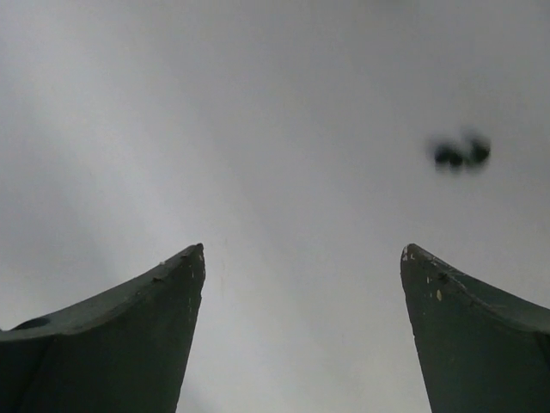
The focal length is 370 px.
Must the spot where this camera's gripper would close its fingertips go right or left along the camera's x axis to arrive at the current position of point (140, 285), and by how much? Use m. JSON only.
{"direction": "left", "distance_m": 0.048}

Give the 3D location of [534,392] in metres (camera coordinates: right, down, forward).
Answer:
(0.044, 0.032, 0.059)

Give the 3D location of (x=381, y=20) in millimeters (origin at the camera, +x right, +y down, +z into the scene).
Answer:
(89, -154, 298)

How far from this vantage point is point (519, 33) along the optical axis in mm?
300

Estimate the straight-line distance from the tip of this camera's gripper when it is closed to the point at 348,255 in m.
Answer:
0.199

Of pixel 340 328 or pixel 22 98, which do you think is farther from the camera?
pixel 340 328

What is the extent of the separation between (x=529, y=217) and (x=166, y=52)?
0.357 meters

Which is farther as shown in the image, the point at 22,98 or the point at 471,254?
the point at 471,254

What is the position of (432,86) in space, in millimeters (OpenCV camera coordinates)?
(137, -104, 308)

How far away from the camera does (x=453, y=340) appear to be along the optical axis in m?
0.091

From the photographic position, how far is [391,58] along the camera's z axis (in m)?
0.303

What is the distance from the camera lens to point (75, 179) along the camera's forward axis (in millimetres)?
321

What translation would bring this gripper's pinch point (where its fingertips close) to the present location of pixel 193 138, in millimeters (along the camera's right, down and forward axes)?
(-78, -76, 167)

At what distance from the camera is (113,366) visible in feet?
0.275

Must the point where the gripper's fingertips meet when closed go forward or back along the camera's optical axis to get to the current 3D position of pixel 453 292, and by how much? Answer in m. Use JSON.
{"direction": "back", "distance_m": 0.058}

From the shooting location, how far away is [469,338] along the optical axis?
8.2cm

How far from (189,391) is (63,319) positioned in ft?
1.046

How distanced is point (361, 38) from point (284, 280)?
0.220 meters

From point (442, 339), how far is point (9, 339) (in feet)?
0.321

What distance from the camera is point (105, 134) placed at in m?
0.314

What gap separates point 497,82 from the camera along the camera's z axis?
308mm

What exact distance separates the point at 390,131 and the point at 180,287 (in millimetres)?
249

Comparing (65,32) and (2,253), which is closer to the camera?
(65,32)

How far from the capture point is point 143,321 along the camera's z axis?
0.099 m

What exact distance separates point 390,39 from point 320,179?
131 mm
